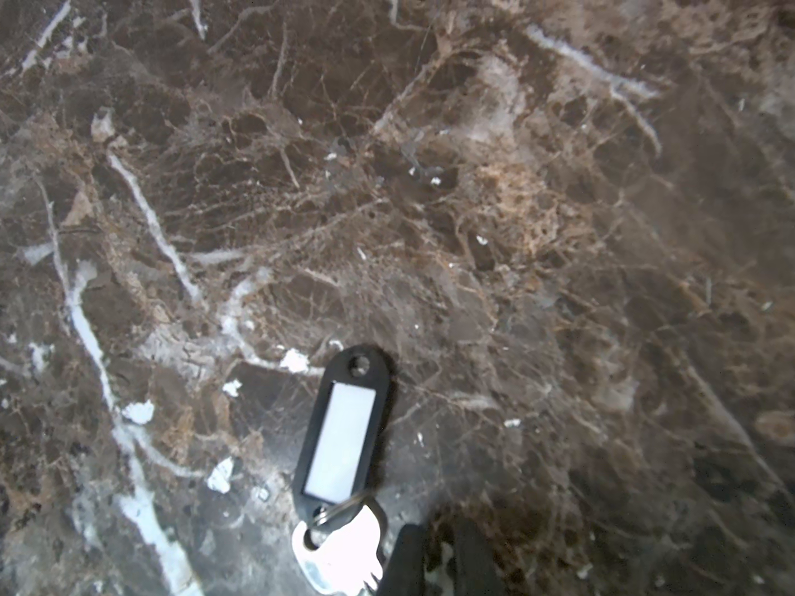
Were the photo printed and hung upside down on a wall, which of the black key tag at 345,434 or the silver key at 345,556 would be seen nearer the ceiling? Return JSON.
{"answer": "the silver key"}
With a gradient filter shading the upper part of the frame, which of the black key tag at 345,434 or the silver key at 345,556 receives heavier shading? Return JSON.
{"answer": "the black key tag"}
